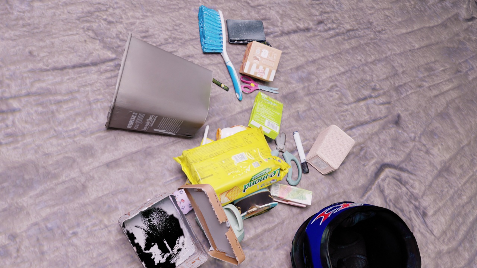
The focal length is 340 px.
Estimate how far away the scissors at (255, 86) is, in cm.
105.8
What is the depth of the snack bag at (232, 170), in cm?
82.0
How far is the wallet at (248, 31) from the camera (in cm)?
109.3
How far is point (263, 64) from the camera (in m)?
0.988
